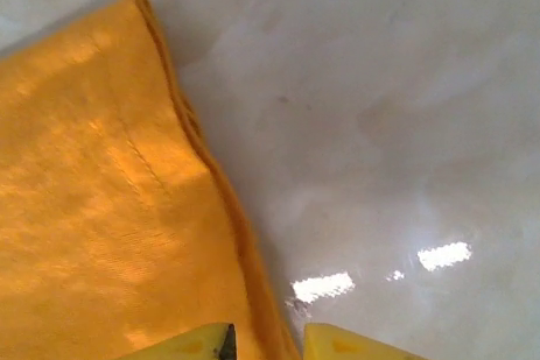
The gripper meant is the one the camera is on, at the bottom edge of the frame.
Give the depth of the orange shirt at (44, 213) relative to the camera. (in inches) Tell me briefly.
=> Depth: 5.0 inches.
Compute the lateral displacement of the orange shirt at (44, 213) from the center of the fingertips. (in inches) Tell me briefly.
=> About 2.4 inches left, I think.
